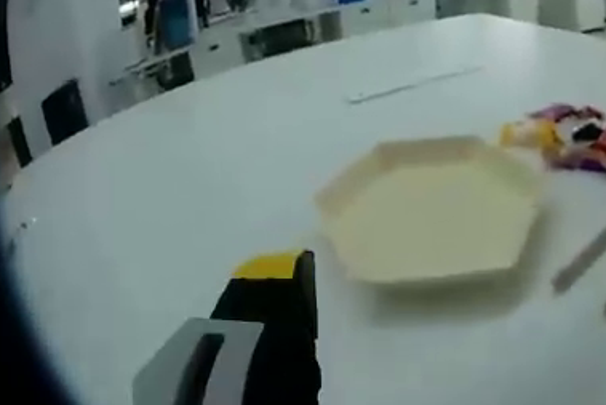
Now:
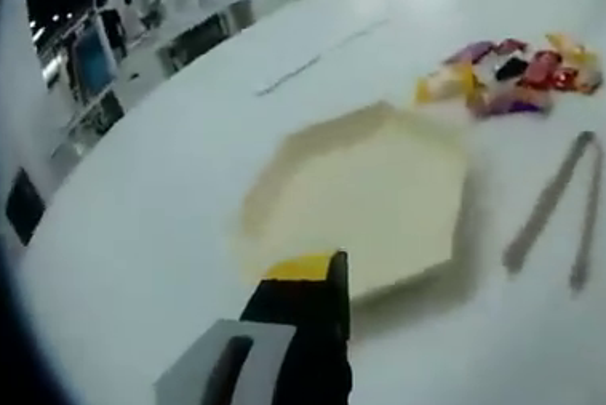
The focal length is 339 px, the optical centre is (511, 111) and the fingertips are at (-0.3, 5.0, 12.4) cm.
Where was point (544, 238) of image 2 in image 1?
[591, 272]
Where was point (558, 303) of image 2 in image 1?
[591, 325]
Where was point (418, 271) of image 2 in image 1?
[478, 271]
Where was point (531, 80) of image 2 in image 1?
[603, 145]
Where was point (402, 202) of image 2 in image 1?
[474, 219]
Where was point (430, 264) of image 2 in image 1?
[491, 268]
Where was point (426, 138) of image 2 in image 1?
[505, 173]
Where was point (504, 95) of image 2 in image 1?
[577, 152]
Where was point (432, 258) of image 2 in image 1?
[494, 263]
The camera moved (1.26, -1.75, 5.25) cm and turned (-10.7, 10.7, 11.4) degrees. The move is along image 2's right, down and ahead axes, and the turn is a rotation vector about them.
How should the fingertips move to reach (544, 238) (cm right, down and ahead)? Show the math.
Match in image 1: (591, 272)
Lens distortion: too large to triangulate
Depth ≈ 22.6 cm
Right of the camera ≈ 2.4 cm
Down from the camera ≈ 8.9 cm
From the fingertips = (right, down, depth) − fingertips = (2.4, 8.9, 22.6) − (-0.3, 5.0, 12.4) = (2.7, 3.9, 10.2) cm
Is that point where the fingertips would close? no
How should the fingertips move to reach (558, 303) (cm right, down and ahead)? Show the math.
Match in image 1: (591, 325)
Lens distortion: too large to triangulate
Depth ≈ 18.4 cm
Right of the camera ≈ 2.9 cm
Down from the camera ≈ 11.9 cm
From the fingertips = (right, down, depth) − fingertips = (2.9, 11.9, 18.4) − (-0.3, 5.0, 12.4) = (3.2, 6.9, 6.0) cm
Is that point where the fingertips would close? no
